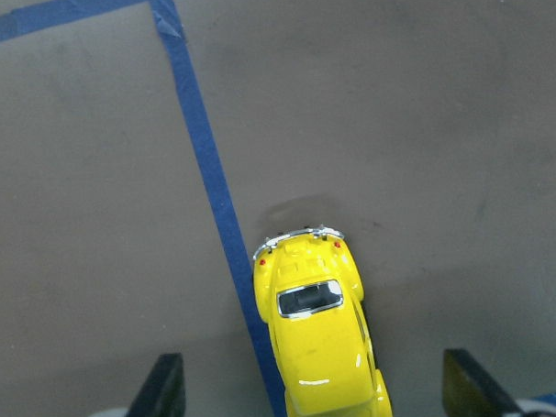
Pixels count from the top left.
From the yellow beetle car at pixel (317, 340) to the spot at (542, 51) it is 6.0in.
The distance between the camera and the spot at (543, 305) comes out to 8.0in.
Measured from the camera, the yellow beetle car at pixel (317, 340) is 6.4in away.
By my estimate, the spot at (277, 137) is 7.4in from the camera.
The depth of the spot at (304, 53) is 7.2in.
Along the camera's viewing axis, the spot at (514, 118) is 7.3in out.
